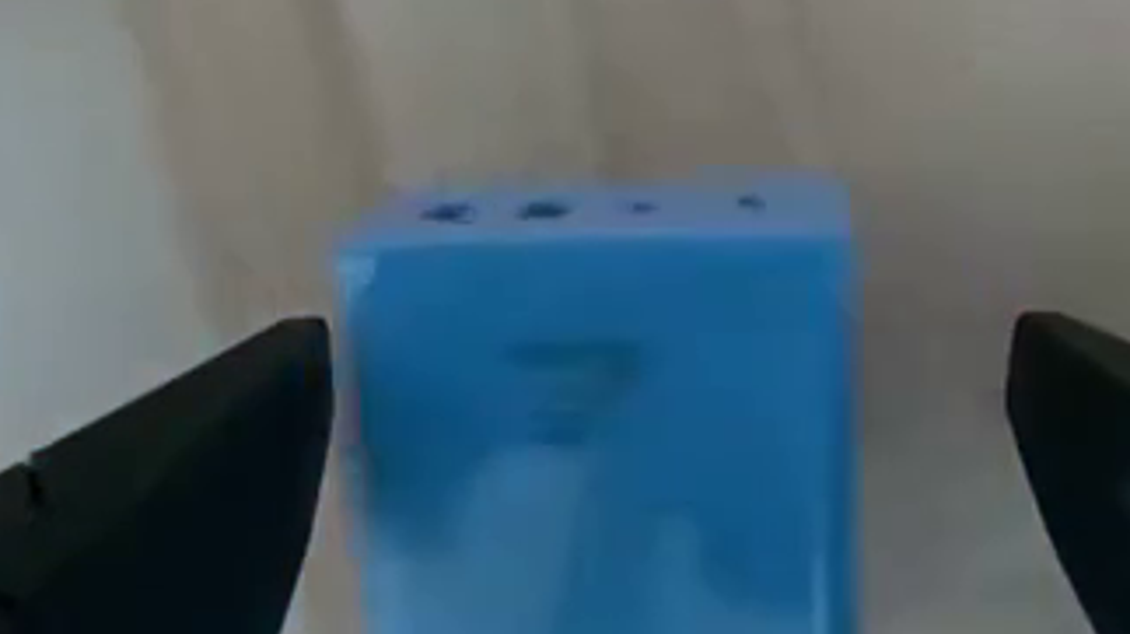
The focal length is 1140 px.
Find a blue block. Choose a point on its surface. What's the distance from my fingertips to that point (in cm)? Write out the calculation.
Where the fingertips would meet: at (689, 365), depth ≈ 10.9 cm
Blue block: at (592, 471), depth ≈ 9.6 cm
Forward = object depth − fingertip depth = 9.6 − 10.9 = -1.3 cm
Right of the fingertips ≈ -0.9 cm
Down from the fingertips ≈ 0.7 cm
Straight-line distance = √(forward² + right² + down²) = √((-1.3)² + (-0.9)² + 0.7²) = 1.7 cm
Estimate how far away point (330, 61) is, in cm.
12.3
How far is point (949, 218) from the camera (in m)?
0.12
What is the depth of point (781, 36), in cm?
11.5
